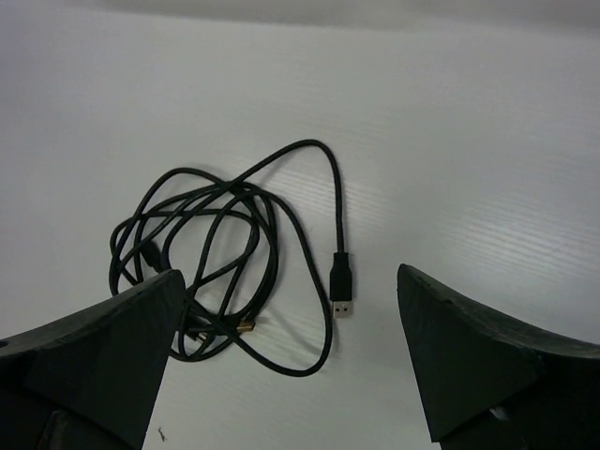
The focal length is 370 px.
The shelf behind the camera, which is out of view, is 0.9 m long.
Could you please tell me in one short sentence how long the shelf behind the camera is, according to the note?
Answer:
The shelf is 0.9 m long.
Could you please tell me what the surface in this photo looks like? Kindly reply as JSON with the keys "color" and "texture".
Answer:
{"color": "pale grey or white", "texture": "smooth"}
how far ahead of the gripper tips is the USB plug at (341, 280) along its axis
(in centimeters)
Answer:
6.3 cm more.
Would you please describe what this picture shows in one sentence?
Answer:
A loosely coiled black cable with a USB plug lies on a plain, pale surface, with two dark gripper fingers reaching in from the bottom corners.
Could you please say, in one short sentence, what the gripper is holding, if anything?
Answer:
The gripper isn't holding anything.
